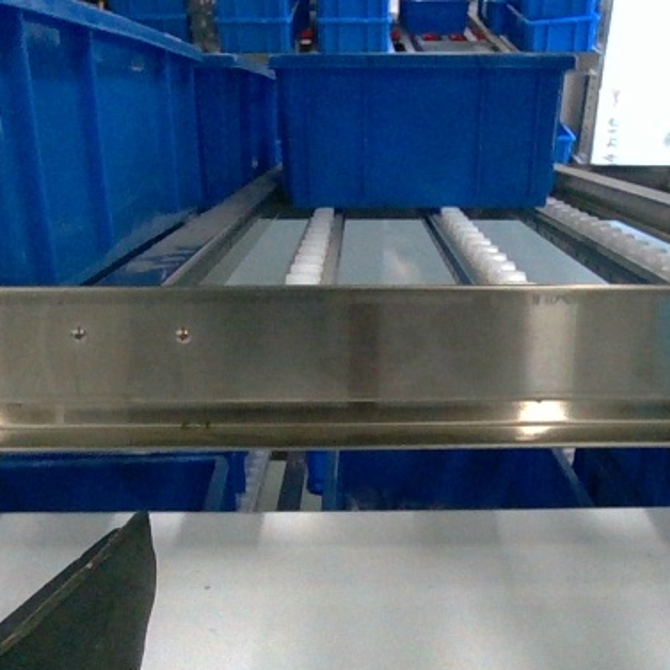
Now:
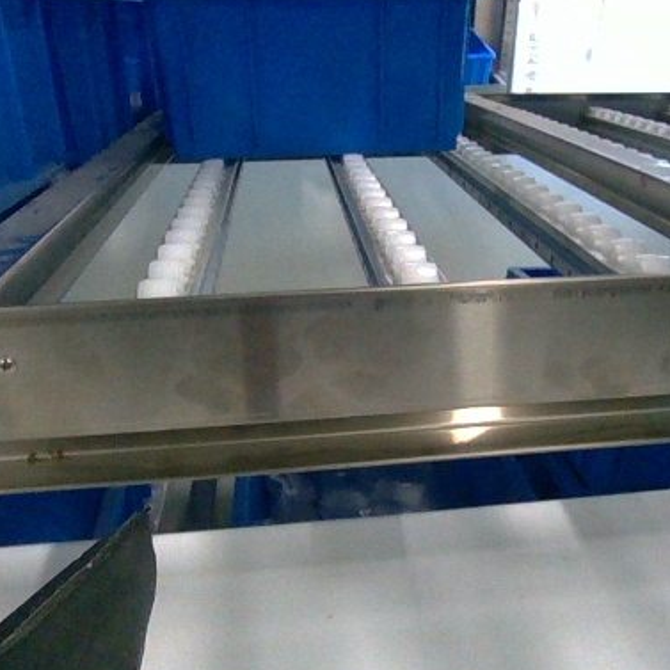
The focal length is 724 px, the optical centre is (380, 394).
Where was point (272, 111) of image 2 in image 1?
[380, 167]
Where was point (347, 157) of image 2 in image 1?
[445, 209]
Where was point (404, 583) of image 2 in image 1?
[498, 565]
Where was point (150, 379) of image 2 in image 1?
[297, 355]
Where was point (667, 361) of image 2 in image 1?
out of view
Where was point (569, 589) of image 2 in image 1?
[653, 581]
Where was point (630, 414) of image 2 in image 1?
out of view
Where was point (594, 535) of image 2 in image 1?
out of view
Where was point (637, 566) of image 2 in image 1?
out of view
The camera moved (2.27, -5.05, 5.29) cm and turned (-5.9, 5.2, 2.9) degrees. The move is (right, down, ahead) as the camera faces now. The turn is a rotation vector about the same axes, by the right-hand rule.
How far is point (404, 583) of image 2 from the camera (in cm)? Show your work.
In image 1: (498, 565)
Lens distortion: small
Without the rotation = (498, 565) rotated by (5.9, -5.2, -2.9) degrees = (436, 482)
Parallax in y = 482 - 583 = -101 px
Pixels from centre = 482 - 394 = 88 px
Depth = (focal length * move down - pixels from centre * move ahead) / parallax = (724 * (-5.05) - 88 * 5.29) / (-101) = (-3656.2 - 465.52) / (-101) = -4121.72 / (-101) = 40.8 cm
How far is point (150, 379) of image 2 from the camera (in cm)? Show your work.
In image 1: (297, 355)
Lens distortion: small
Without the rotation = (297, 355) rotated by (5.9, -5.2, -2.9) degrees = (224, 284)
Parallax in y = 284 - 379 = -95 px
Pixels from centre = 284 - 394 = -110 px
Depth = (focal length * move down - pixels from centre * move ahead) / parallax = (724 * (-5.05) - (-110) * 5.29) / (-95) = (-3656.2 - (-581.9)) / (-95) = -3074.3 / (-95) = 32.4 cm
